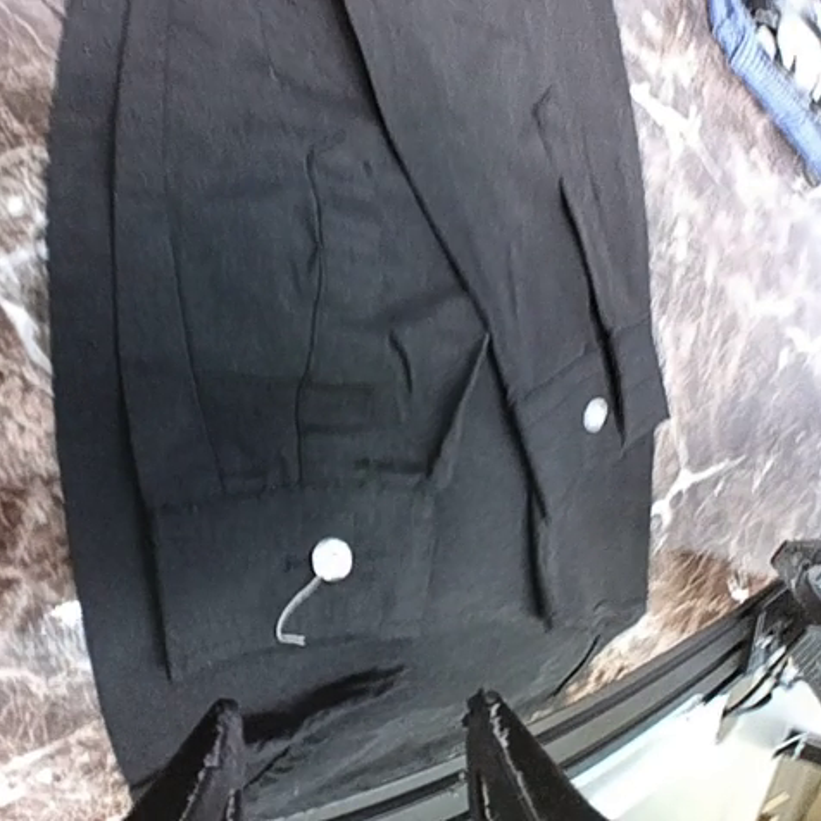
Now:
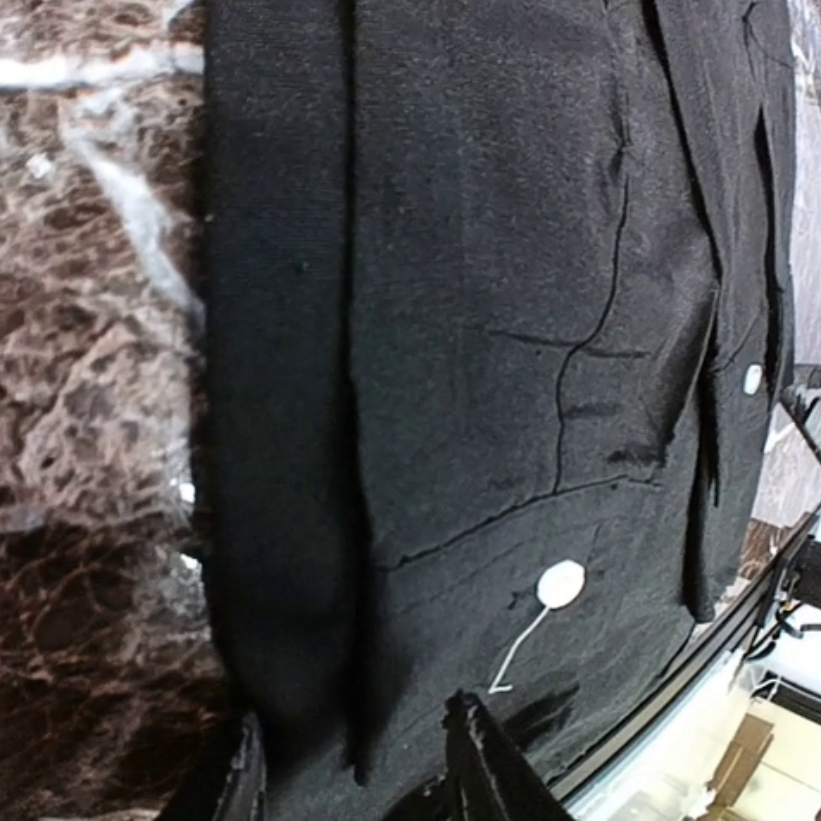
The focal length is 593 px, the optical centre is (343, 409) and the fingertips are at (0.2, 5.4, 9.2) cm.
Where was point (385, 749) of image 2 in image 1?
[182, 652]
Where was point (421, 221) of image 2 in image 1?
[155, 317]
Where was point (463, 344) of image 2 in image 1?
[196, 381]
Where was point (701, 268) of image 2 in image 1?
[464, 321]
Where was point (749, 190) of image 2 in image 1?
[551, 250]
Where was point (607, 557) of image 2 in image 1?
[373, 542]
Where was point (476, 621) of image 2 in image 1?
[254, 574]
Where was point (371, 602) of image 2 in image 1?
[151, 534]
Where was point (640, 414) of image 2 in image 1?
[393, 434]
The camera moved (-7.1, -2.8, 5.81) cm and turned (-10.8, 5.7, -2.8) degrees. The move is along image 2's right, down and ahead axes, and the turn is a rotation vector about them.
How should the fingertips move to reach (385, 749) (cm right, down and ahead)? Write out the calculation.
Same point in image 1: (182, 652)
Lens distortion: too large to triangulate
Depth by eye ≈ 10.3 cm
Right of the camera ≈ 0.8 cm
Down from the camera ≈ 6.7 cm
Offset = (right, down, depth) − fingertips = (0.8, 6.7, 10.3) − (0.2, 5.4, 9.2) = (0.6, 1.3, 1.1) cm
Would the fingertips close on that exact spot? maybe
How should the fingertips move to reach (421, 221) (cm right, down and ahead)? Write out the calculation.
Same point in image 1: (155, 317)
Lens distortion: small
Without the rotation = (155, 317) rotated by (10.8, -5.7, 2.8) degrees = (84, 180)
Parallax in x = 84 − 421 = -337 px
Pixels from centre = 84 − 343 = -259 px
Depth = (focal length × move right − pixels from centre × move ahead) ÷ parallax = (593 × (-7.1) − (-259) × 5.81) ÷ (-337) = (-4210.3 − (-1504.79)) ÷ (-337) = -2705.51 ÷ (-337) = 8.0 cm
Right of the camera = (x − centre x) × depth ÷ focal length = (421 − 343) × 8.0 ÷ 593 = 1.1 cm
Down from the camera = (y − centre y) × depth ÷ focal length = (221 − 409) × 8.0 ÷ 593 = -2.5 cm
Offset = (right, down, depth) − fingertips = (1.1, -2.5, 8.0) − (0.2, 5.4, 9.2) = (0.9, -7.9, -1.2) cm
Would the fingertips close on that exact spot? no
